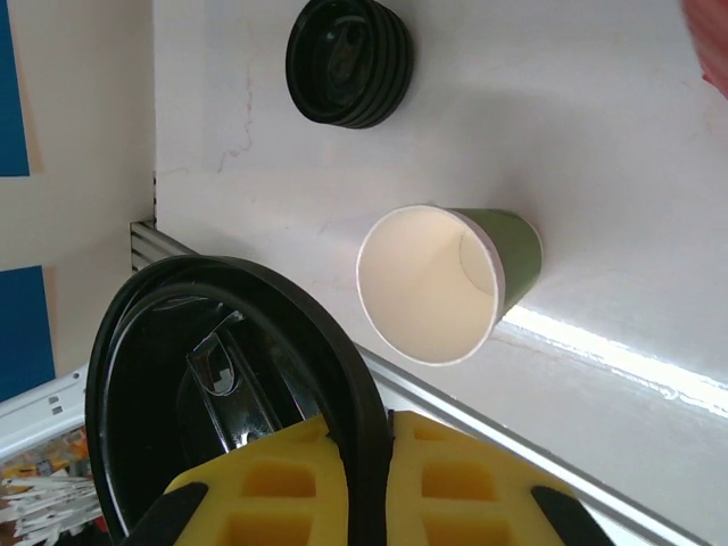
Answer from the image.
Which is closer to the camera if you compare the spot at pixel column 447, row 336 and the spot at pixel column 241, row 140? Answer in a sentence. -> The closer one is the spot at pixel column 447, row 336.
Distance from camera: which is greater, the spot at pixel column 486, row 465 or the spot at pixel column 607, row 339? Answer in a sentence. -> The spot at pixel column 607, row 339 is the more distant one.
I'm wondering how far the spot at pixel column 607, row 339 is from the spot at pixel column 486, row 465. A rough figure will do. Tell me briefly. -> Roughly 10 inches.
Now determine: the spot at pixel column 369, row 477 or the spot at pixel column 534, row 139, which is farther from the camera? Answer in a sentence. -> My answer is the spot at pixel column 534, row 139.
